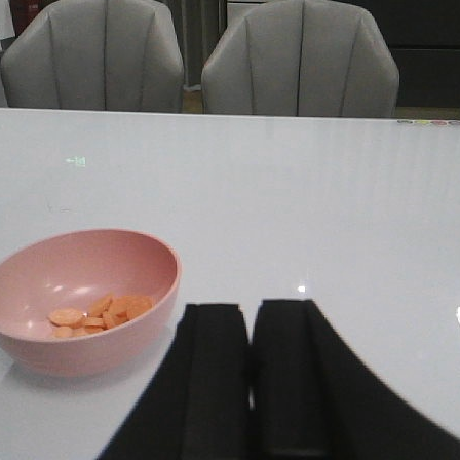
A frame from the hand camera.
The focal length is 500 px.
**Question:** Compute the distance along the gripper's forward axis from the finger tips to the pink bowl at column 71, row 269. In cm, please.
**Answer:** 26.1 centimeters or so.

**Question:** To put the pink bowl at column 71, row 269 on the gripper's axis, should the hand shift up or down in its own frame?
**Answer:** Go down.

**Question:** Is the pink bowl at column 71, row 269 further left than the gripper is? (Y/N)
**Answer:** Y

